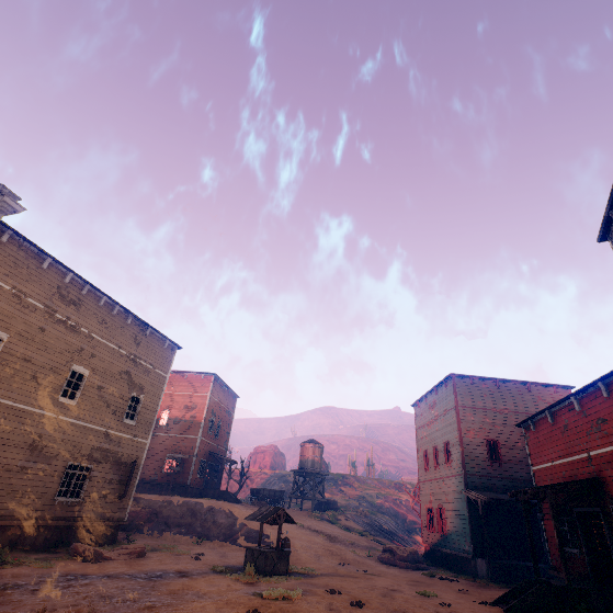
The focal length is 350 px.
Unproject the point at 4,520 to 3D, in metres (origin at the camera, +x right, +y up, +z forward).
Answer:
(-11.46, -8.16, 13.41)

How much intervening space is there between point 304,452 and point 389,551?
16.1 m

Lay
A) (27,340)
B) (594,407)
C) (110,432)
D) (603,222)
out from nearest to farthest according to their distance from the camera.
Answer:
(603,222)
(594,407)
(27,340)
(110,432)

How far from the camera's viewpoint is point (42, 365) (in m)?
15.2

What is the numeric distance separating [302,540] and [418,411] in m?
13.4

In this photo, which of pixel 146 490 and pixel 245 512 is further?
pixel 146 490

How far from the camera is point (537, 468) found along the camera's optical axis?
16.2 m

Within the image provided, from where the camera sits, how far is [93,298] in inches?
703

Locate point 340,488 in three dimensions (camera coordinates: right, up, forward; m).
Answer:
(4.66, -24.92, 47.46)

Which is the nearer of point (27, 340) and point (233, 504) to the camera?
point (27, 340)

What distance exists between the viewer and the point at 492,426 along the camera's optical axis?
21.9 meters

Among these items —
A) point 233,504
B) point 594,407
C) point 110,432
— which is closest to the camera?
point 594,407

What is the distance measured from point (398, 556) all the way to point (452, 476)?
5.70 meters

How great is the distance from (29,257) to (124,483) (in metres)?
12.3

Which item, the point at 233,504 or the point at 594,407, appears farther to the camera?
the point at 233,504

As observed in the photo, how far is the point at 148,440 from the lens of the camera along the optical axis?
20.6 m

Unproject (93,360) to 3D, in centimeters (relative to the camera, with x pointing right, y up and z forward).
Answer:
(-1056, -271, 1756)

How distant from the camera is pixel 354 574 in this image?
15935 mm

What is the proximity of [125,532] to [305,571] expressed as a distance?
547 inches

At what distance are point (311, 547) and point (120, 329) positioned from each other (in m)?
17.1

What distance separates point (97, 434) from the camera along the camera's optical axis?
57.1 ft

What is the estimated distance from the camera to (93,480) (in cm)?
1704

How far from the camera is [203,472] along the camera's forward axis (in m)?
33.4
